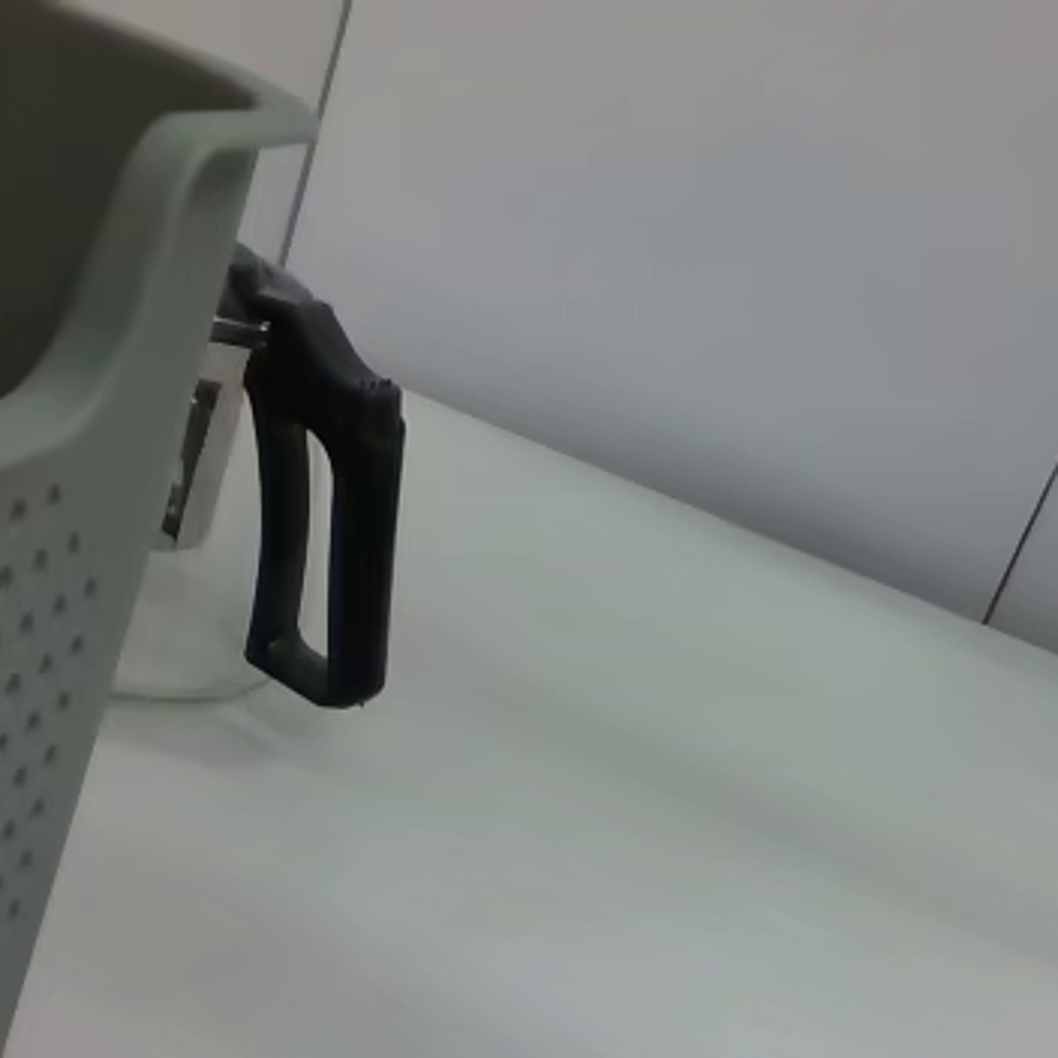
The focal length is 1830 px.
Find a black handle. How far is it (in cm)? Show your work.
Location: (311, 389)
Edges: (311, 294), (336, 708)
Size in pixels = sqrt((336 - 311)^2 + (708 - 294)^2) = 415 px
Physical size: about 11.2 cm
Distance = focal length * physical size / size in pixels = 1830 * 11.2 / 415 = 49.4 cm
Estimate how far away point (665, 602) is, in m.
0.749
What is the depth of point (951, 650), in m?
0.813
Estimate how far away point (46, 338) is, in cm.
33.0
